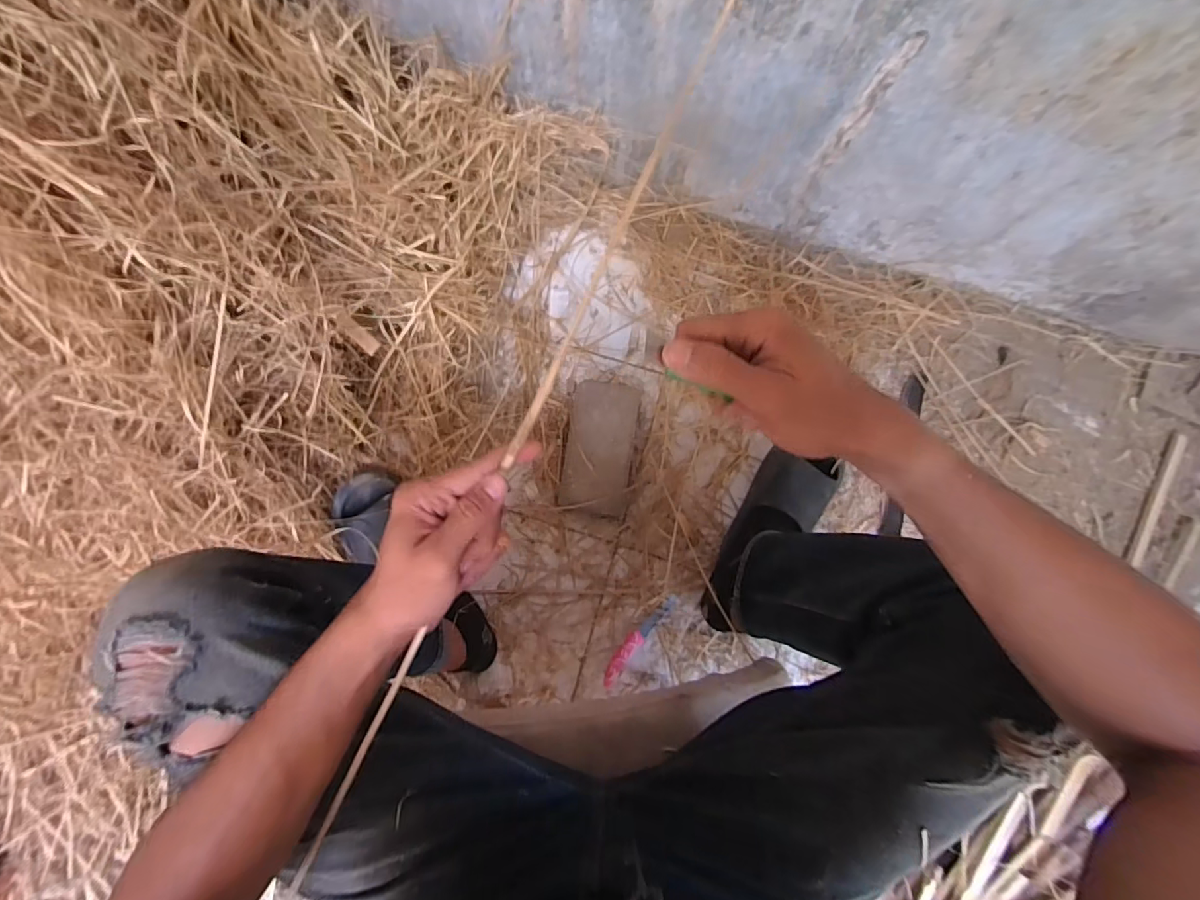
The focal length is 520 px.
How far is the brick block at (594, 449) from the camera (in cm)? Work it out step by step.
Edges: (610, 381), (591, 516)
True size ~ 21.8 cm
Apparent size = sqrt((610 - 591)**2 + (516 - 381)**2) = 136 px
Depth = focal length * true size / apparent size = 520 * 21.8 / 136 = 83.4 cm
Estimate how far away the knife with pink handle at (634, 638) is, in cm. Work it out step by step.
Edges: (669, 597), (602, 683)
True size ~ 17.5 cm
Apparent size = sqrt((669 - 602)**2 + (683 - 597)**2) = 109 px
Depth = focal length * true size / apparent size = 520 * 17.5 / 109 = 83.5 cm
